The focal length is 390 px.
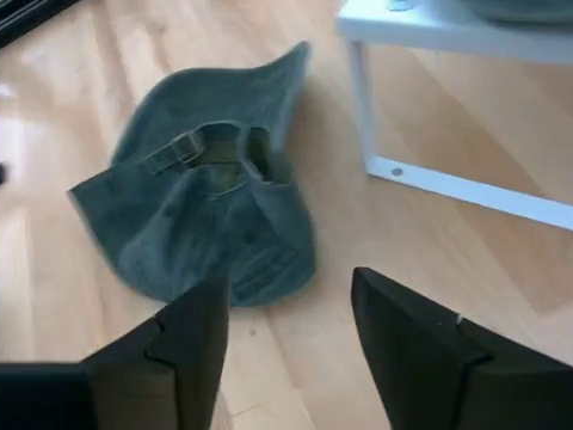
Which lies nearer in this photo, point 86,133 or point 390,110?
point 390,110

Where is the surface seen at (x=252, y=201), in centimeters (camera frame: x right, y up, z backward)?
(-2.5, 1.0, -27.7)

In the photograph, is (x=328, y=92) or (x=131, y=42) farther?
(x=131, y=42)

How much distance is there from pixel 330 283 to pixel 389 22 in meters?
0.158

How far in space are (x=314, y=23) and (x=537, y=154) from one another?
22.0 centimetres

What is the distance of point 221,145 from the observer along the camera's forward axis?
1.011 feet

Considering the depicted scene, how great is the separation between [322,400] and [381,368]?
0.519ft

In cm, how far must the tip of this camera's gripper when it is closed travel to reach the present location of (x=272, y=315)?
15.5

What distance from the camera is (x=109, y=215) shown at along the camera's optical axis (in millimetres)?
292

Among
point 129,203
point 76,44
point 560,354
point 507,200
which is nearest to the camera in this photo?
point 560,354

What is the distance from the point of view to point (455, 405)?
0.064m

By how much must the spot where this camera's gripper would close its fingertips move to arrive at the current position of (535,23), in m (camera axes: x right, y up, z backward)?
(0.084, 0.085, -0.030)

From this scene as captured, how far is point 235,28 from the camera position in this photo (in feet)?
1.276

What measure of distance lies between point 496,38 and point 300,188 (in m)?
0.167

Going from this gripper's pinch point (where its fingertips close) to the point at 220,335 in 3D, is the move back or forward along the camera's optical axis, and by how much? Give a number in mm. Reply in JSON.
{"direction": "back", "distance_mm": 24}

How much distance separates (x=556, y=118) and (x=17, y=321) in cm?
43.3

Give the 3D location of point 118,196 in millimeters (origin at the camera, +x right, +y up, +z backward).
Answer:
(-133, 15, -295)

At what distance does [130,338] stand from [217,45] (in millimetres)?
377

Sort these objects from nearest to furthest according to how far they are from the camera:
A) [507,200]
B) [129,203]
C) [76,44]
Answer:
[507,200] → [129,203] → [76,44]

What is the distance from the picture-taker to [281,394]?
23.5 cm

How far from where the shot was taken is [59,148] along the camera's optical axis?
38.1 centimetres

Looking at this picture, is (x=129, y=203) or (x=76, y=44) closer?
(x=129, y=203)

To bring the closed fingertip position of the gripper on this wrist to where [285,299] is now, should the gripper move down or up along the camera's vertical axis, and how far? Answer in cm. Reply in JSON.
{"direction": "down", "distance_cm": 3.7}

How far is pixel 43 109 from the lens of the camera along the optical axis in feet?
1.364

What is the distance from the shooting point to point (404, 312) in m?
0.079

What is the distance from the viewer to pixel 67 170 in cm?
36.5

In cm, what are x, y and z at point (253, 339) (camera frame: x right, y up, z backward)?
(-2.2, -8.2, -25.3)
